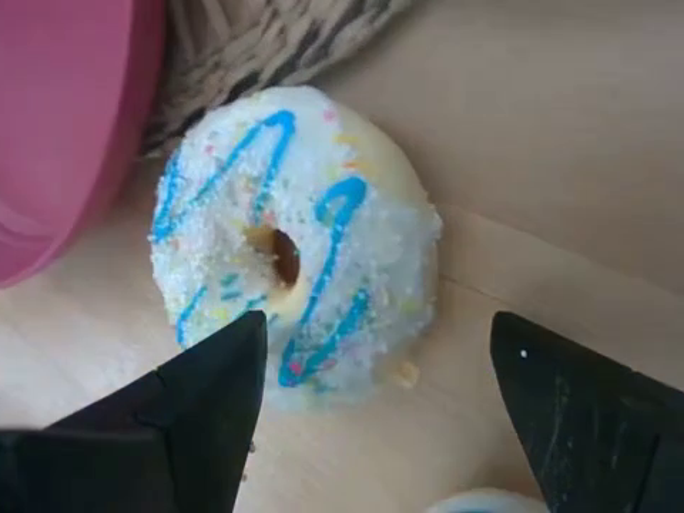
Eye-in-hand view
range to pixel <670, 97> = 0.09 m
d(pixel <670, 97>, pixel <94, 49>) = 0.18 m
depth at pixel <432, 50> = 0.11 m
pixel <582, 144> z-depth = 0.10 m
pixel <659, 241> camera distance = 0.09 m
